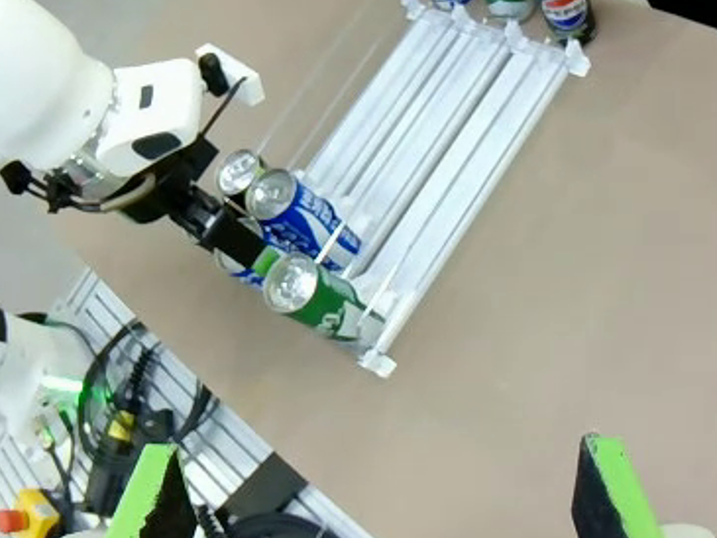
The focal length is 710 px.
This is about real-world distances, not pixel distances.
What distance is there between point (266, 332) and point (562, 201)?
13.19 inches

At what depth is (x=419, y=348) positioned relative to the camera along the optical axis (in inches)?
26.25

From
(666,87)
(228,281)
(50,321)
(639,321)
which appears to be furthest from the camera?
(50,321)

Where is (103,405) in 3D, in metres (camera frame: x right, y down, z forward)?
(-0.382, 0.205, 1.013)

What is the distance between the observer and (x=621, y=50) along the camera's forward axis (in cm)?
67.2

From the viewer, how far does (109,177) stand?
0.473 meters

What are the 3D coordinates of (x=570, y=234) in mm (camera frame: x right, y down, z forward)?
(193, -31, 634)

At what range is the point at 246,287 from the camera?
0.791 metres

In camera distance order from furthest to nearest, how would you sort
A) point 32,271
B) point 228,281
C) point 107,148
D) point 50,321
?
point 32,271, point 50,321, point 228,281, point 107,148

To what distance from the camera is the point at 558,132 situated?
0.675 metres

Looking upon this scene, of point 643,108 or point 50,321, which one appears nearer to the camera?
point 643,108

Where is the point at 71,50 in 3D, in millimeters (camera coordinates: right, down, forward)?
(-189, -141, 428)

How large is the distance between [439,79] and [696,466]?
18.78 inches

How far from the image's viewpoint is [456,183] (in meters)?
0.703

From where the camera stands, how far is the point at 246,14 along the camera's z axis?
970 millimetres

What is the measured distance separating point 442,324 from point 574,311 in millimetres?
124

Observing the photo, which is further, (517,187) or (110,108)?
(517,187)

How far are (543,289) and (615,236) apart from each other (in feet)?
0.267

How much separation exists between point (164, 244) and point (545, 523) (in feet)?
1.856

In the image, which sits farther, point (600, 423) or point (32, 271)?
point (32, 271)

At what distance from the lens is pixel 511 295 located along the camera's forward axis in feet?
2.101

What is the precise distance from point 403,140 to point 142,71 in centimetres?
34.1

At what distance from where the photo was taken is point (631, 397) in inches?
22.00
